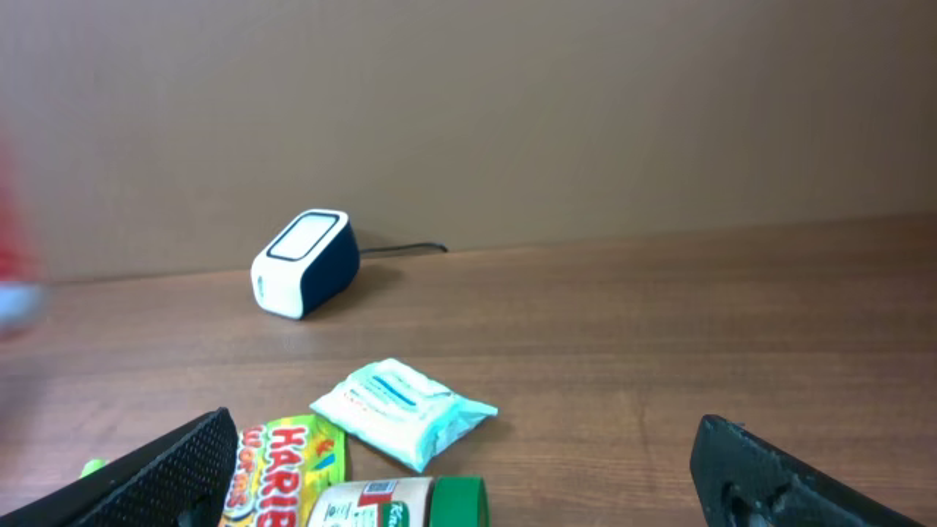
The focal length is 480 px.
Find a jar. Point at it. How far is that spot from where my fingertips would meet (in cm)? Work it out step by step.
Where the fingertips would meet: at (463, 436), depth ≈ 9.5 cm
Jar: at (412, 502), depth ≈ 22.2 cm
Ahead = object depth - fingertip depth = 22.2 - 9.5 = 12.7 cm
Right of the fingertips ≈ -2.4 cm
Down from the fingertips ≈ 7.8 cm
Straight-line distance = √(ahead² + right² + down²) = √(12.7² + (-2.4)² + 7.8²) = 15.1 cm
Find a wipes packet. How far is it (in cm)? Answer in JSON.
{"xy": [407, 416], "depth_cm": 33.3}
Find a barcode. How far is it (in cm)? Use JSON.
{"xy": [378, 488], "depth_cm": 23.3}
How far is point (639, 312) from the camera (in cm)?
45.2
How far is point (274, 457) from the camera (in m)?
0.317
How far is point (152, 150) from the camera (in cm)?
63.3
